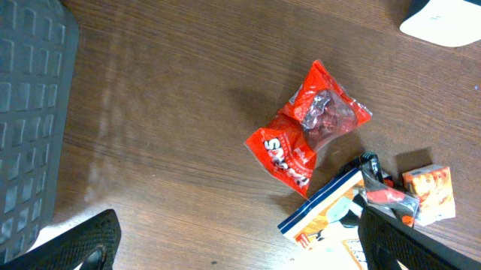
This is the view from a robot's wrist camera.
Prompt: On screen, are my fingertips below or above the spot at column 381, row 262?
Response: Above

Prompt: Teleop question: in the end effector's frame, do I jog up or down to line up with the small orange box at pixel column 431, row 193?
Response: Down

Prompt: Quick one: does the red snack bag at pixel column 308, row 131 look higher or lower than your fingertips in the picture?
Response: Higher

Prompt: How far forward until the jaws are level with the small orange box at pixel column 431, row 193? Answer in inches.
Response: 7.5 inches

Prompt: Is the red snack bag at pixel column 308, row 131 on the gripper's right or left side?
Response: Right

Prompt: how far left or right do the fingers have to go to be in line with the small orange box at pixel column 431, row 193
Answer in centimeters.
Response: Right: 25.9 centimeters

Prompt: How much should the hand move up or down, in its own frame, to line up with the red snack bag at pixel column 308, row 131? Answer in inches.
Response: Down: 2.4 inches

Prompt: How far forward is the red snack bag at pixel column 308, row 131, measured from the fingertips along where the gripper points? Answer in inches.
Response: 8.4 inches

